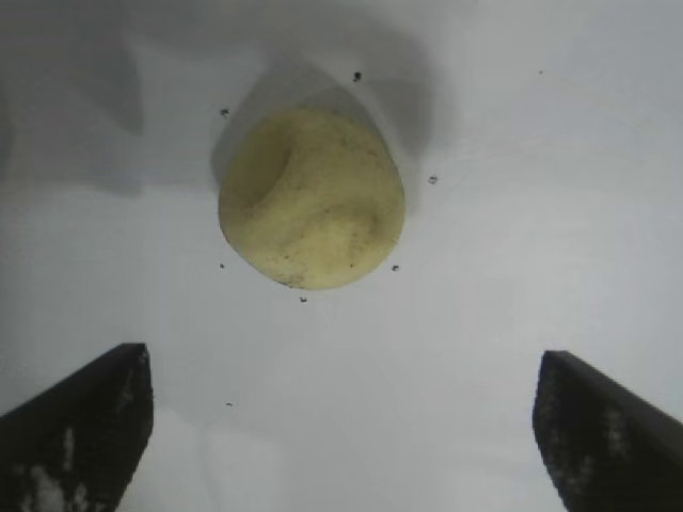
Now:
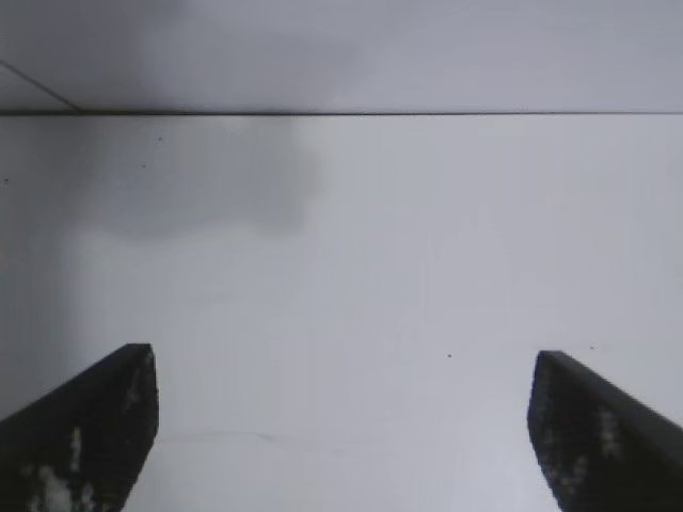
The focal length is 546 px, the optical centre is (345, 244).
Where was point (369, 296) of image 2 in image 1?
out of view
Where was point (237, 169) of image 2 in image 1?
out of view
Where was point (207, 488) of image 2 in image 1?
out of view
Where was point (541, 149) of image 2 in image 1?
out of view
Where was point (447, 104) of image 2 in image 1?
out of view
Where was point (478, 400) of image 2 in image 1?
out of view
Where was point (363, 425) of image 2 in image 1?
out of view
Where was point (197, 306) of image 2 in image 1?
out of view
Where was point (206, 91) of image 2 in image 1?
out of view
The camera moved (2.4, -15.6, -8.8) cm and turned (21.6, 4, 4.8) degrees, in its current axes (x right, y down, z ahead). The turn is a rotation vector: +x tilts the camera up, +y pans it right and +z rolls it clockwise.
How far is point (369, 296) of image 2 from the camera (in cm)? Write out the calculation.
Same point in image 1: out of view, so can't triangulate
Estimated depth ≈ 28.2 cm
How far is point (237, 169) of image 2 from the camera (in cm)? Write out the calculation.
Same point in image 1: out of view, so can't triangulate
Estimated depth ≈ 28.6 cm
